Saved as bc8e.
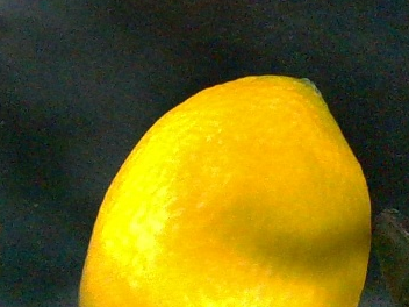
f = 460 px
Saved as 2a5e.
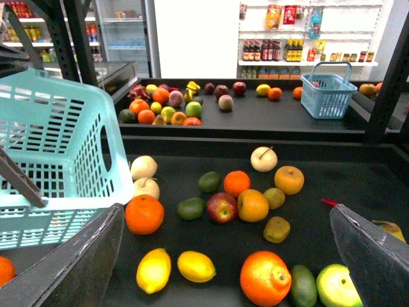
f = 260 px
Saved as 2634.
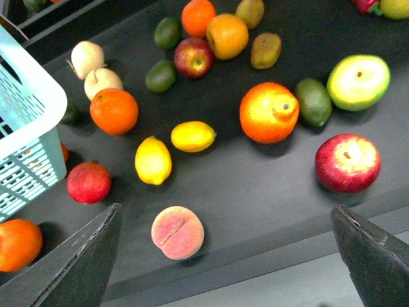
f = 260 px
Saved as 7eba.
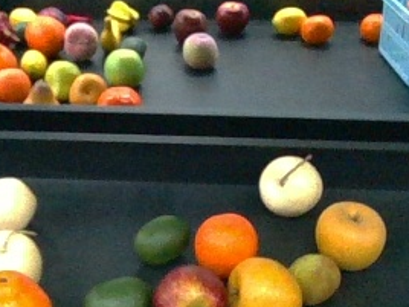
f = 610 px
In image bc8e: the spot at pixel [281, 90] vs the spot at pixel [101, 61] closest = The spot at pixel [281, 90].
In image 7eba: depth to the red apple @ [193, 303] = 62.7 centimetres.
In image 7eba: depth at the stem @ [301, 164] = 85.6 centimetres.
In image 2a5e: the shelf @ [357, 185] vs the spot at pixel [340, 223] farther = The shelf @ [357, 185].
